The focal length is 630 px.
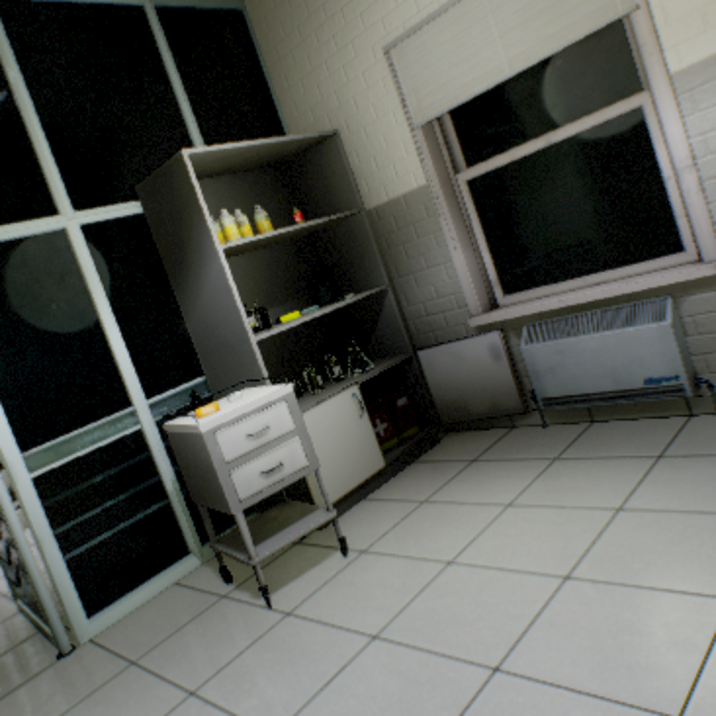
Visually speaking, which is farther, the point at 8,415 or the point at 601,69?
the point at 601,69

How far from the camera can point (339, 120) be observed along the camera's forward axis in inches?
162

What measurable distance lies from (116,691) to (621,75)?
3609mm

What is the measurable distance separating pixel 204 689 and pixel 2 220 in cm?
237

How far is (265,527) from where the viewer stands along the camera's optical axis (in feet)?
9.99

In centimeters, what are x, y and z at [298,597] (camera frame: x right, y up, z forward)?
(-27, -104, 275)

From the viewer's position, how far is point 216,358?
348 cm

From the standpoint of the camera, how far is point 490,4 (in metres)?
3.22

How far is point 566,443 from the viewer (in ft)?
11.5

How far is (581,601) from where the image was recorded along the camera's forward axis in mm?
2138

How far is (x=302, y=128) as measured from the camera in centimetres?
434

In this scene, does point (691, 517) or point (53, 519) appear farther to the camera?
point (53, 519)

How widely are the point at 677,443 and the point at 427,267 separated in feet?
5.69

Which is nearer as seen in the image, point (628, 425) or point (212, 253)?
point (212, 253)

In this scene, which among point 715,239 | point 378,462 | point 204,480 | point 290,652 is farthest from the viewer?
point 378,462

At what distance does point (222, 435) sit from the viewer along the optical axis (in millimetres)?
2656

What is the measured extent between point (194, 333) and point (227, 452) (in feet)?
3.62

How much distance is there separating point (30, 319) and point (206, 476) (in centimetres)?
124

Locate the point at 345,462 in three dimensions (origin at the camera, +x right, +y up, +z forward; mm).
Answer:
(-89, -583, 3532)

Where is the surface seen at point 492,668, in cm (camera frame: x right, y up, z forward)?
(39, -93, 195)

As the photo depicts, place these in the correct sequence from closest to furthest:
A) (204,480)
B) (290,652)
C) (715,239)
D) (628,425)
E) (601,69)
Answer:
(290,652)
(204,480)
(715,239)
(601,69)
(628,425)

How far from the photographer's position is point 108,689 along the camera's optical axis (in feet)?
8.15

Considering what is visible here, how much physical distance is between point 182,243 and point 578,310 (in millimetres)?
2185
